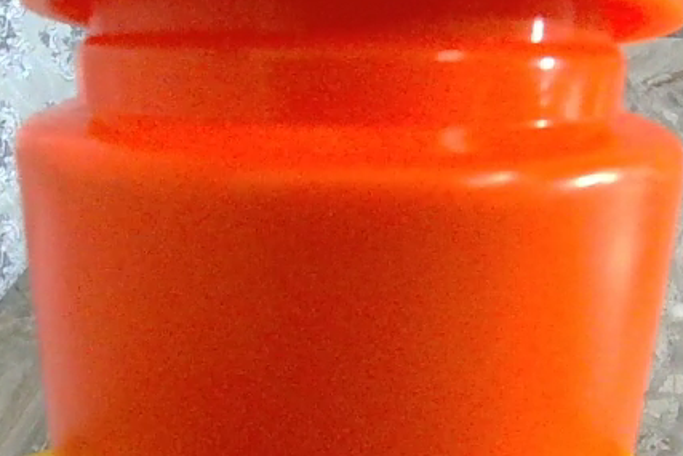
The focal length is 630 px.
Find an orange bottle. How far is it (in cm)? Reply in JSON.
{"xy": [351, 204], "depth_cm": 4.2}
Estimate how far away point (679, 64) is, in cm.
49.9
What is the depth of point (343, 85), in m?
0.04
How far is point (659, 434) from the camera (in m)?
0.32
